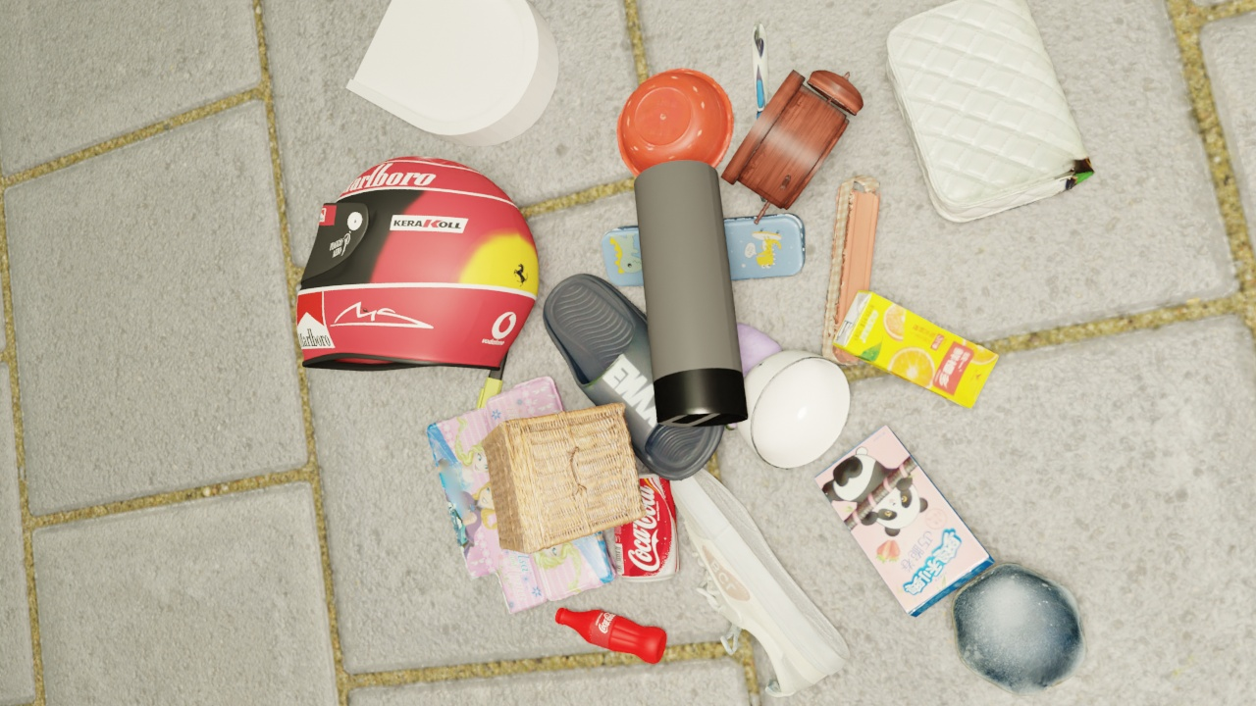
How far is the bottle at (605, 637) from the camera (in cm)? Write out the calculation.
Opposite edges: (556, 611), (665, 649)
Actual span across the view ≈ 12.0 cm
Apparent span = √((665 − 556)² + (649 − 611)²) = 115 px
Focal length ≈ 900 px
Distance from the camera = focal length × actual span ÷ apparent span = 900 × 12.0 ÷ 115 = 93.9 cm
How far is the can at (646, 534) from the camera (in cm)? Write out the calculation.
Opposite edges: (643, 474), (647, 581)
Actual span across the view ≈ 10.8 cm
Apparent span = √((647 − 643)² + (581 − 474)²) = 107 px
Distance from the camera = focal length × actual span ÷ apparent span = 900 × 10.8 ÷ 107 = 90.8 cm
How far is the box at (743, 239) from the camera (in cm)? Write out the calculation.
Opposite edges: (602, 257), (805, 242)
Actual span across the view ≈ 20.7 cm
Apparent span = √((805 − 602)² + (257 − 242)²) = 204 px
Distance from the camera = focal length × actual span ÷ apparent span = 900 × 20.7 ÷ 204 = 91.3 cm
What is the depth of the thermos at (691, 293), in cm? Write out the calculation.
Opposite edges: (675, 161), (703, 426)
Actual span across the view ≈ 24.8 cm
Apparent span = √((703 − 675)² + (426 − 161)²) = 266 px
Distance from the camera = focal length × actual span ÷ apparent span = 900 × 24.8 ÷ 266 = 83.9 cm
